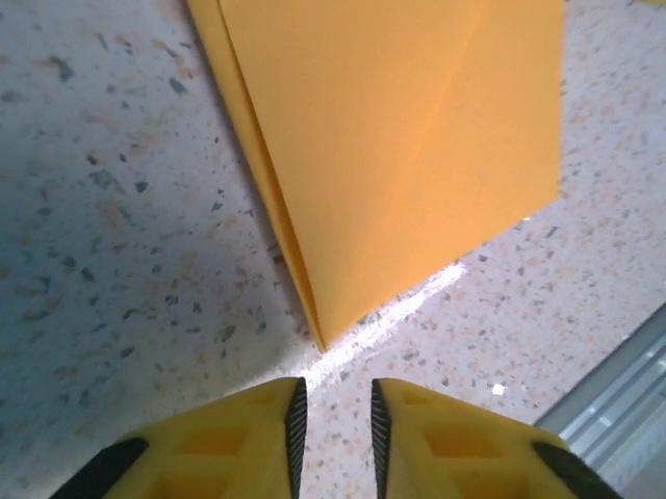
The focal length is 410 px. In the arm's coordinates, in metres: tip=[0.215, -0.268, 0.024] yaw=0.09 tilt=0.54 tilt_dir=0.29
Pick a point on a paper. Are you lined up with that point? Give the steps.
Paper: pixel (396, 122)
Where the gripper would land: (306, 359)
Gap right in the image ≈ 0.025 m
Gap up in the image ≈ 0.059 m
Image right, in the arm's axes = (cos(yaw), sin(yaw)) = (cos(0.09), sin(0.09)) = (0.996, 0.090)
Image up, in the arm's axes = (-sin(yaw), cos(yaw)) = (-0.090, 0.996)
Move = gap right * image right + gap up * image up = 0.025 * (0.996, 0.090) + 0.059 * (-0.090, 0.996) = (0.020, 0.061) m
Goal = tip + move = (0.215, -0.268) + (0.020, 0.061) = (0.235, -0.207) m
Length of the move = sqrt(0.020^2 + 0.061^2) = 0.064 m
Lined up (within 0.02 m)? 0.064 >= 0.02, so no
